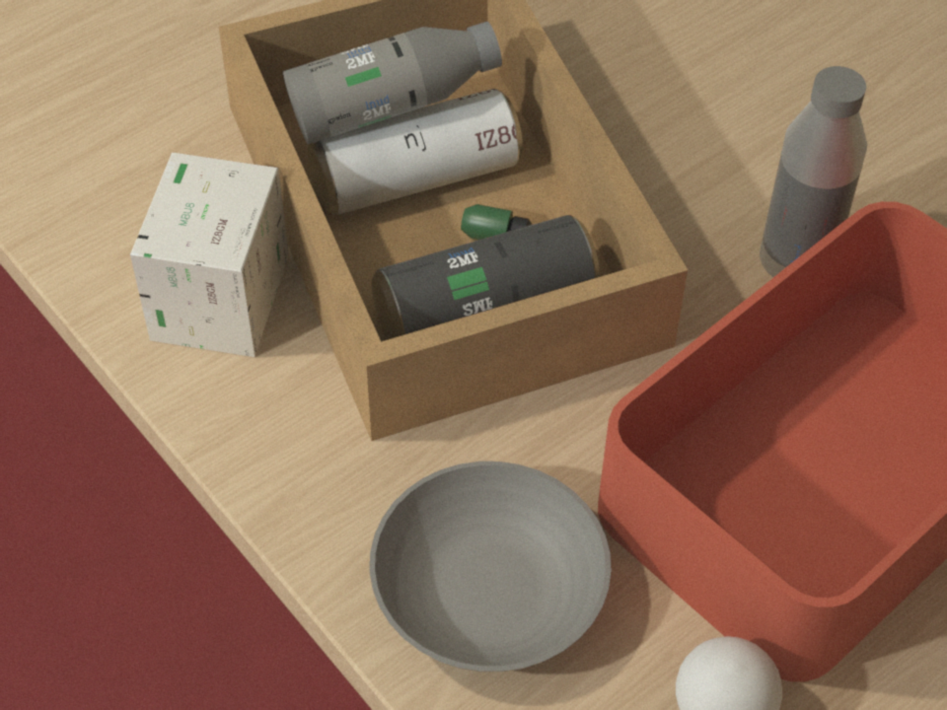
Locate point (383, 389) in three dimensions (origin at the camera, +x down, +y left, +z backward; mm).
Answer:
(20, 52, -984)

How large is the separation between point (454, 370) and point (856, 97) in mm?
280

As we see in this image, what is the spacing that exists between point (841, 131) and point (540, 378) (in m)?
0.230

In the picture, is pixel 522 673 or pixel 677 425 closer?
pixel 522 673

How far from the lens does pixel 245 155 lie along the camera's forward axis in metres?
1.161

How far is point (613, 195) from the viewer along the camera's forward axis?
105.3 cm

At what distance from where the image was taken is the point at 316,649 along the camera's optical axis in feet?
6.085

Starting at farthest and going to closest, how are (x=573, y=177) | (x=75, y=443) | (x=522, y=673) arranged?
(x=75, y=443), (x=573, y=177), (x=522, y=673)

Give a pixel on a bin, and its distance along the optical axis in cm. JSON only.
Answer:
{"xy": [798, 447], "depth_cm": 101.7}

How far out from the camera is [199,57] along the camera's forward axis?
3.999ft

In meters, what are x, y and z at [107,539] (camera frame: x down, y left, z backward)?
(0.210, 0.415, -1.935)

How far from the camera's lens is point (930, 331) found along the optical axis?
1.071m

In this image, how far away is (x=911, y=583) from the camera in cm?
94.6

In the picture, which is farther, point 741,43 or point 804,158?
point 741,43

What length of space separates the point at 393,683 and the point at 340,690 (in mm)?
924

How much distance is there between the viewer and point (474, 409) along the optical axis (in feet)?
3.396

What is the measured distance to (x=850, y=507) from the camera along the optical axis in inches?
39.06

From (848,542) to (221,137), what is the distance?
50.4cm
